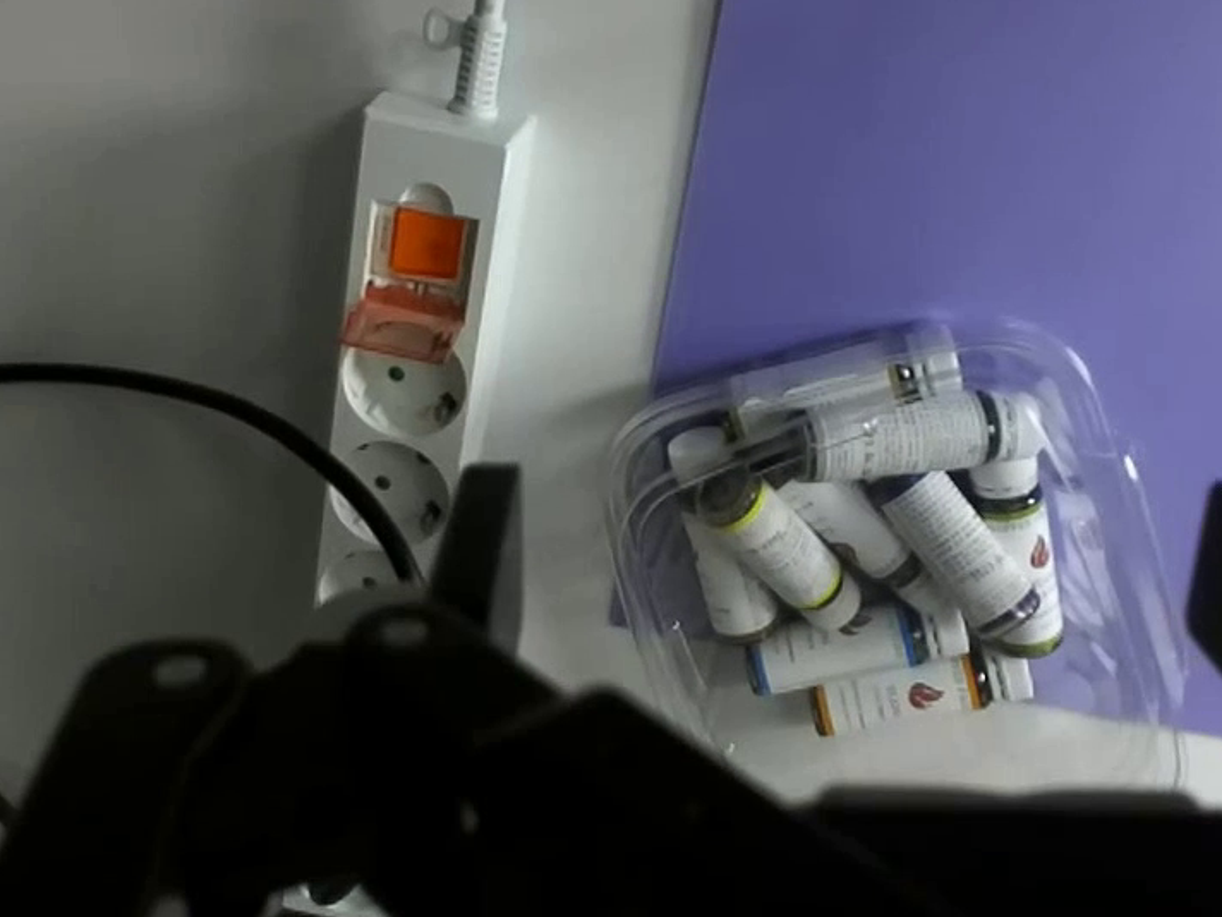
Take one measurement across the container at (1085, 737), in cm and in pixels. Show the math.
True size ~ 19.5 cm
Edge pixels: (616, 565), (1158, 552)
Size in pixels = sqrt((1158 - 616)**2 + (565 - 552)**2) = 542 px
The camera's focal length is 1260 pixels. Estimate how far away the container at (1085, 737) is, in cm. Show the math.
Depth = focal length * true size / size in pixels = 1260 * 19.5 / 542 = 45.3 cm
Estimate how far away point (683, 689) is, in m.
0.49
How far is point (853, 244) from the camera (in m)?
0.41
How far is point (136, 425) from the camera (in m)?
0.47
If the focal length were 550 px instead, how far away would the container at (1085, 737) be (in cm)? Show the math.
Depth = focal length * true size / size in pixels = 550 * 19.5 / 542 = 19.8 cm
